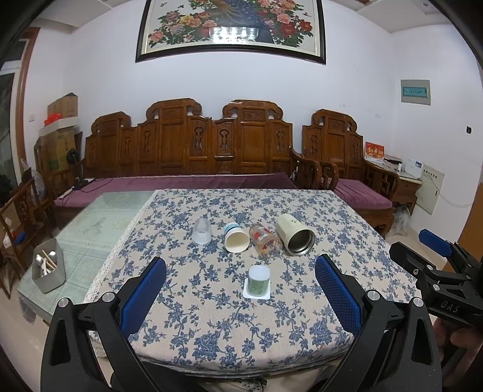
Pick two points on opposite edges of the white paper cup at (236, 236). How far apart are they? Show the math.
Real size ≈ 6.8 cm
Opposite edges: (224, 238), (248, 236)
Apparent size = √((248 − 224)² + (238 − 236)²) = 24 px
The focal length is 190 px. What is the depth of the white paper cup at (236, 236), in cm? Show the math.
Depth = focal length × real size / apparent size = 190 × 6.8 / 24 = 53.8 cm
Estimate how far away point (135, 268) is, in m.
0.432
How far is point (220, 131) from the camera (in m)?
1.490
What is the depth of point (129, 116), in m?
1.394
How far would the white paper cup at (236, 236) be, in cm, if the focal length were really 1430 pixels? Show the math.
Depth = focal length × real size / apparent size = 1430 × 6.8 / 24 = 405.2 cm
